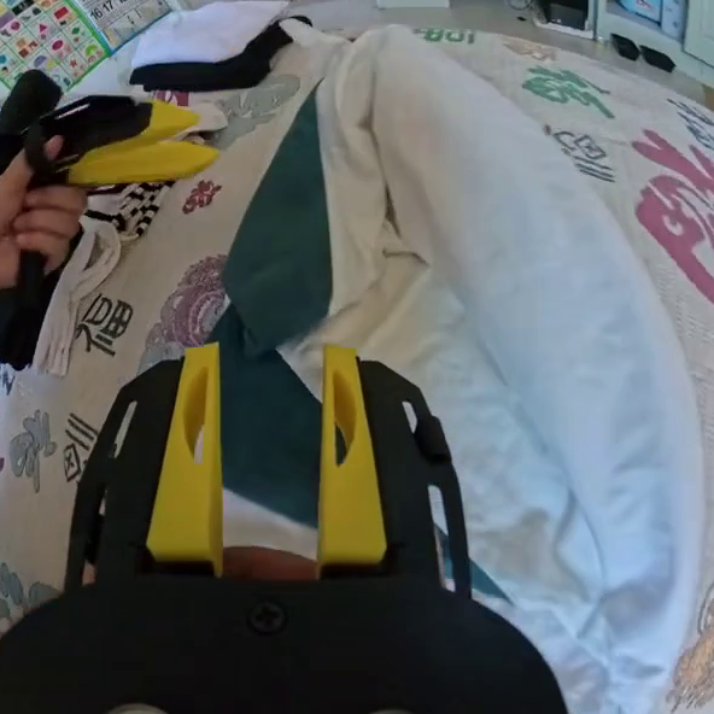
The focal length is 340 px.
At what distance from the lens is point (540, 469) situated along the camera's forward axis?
0.149m

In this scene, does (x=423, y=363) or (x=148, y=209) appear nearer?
(x=423, y=363)

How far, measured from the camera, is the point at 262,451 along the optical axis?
6.76 inches

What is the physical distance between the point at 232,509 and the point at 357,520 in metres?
0.129

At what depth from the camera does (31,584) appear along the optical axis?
16.4 centimetres

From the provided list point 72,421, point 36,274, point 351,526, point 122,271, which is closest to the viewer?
point 351,526

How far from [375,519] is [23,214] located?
0.780 ft

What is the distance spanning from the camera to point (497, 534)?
142 millimetres

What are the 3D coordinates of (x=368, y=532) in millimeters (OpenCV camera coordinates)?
(4, 35, 65)

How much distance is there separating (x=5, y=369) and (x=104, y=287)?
7.14 inches

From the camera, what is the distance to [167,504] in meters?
0.059

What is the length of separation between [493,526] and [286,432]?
113 millimetres

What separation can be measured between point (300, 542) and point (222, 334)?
0.129m

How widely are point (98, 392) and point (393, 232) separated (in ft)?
0.797

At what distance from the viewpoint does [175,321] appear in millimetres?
212

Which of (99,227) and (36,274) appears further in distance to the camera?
(99,227)

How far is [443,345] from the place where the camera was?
0.579ft

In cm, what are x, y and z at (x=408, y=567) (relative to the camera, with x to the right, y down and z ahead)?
(1.2, 4.0, 6.0)

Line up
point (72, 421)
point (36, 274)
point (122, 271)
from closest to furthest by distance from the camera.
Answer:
point (36, 274)
point (72, 421)
point (122, 271)

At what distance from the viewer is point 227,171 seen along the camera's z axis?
26.1 cm

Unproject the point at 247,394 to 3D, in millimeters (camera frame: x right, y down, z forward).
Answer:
(-61, 22, 183)

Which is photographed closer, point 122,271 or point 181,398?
point 181,398

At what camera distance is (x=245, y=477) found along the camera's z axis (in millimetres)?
169
